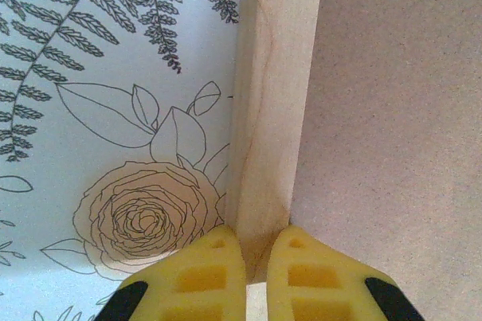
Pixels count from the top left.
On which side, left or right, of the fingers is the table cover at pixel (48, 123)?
Left
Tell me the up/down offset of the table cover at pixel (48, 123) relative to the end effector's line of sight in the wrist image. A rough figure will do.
Up by 41 mm
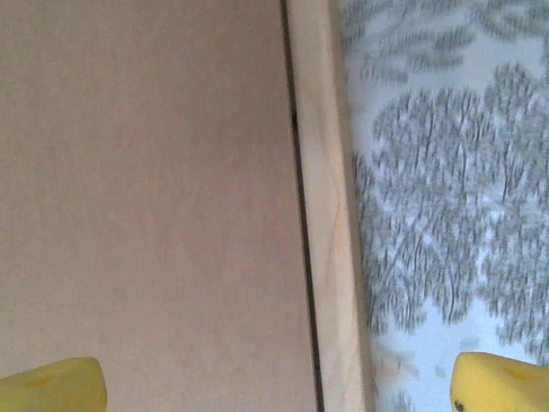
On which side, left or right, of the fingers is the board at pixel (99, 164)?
Left
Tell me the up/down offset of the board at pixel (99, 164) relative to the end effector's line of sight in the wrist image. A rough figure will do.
Up by 3 mm
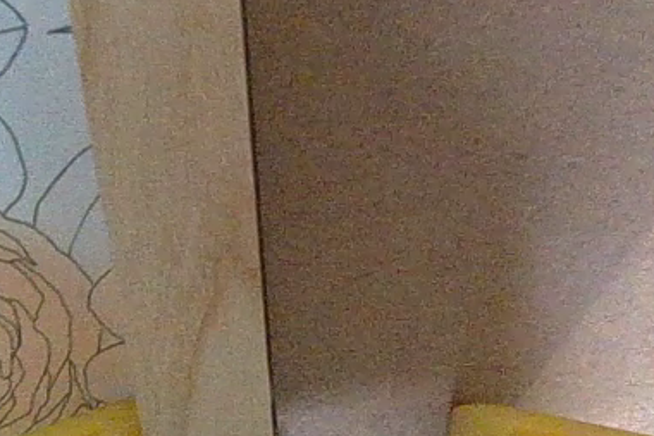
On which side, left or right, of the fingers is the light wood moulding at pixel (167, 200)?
Left
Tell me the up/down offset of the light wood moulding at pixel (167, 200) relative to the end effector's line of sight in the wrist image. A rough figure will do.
Up by 39 mm
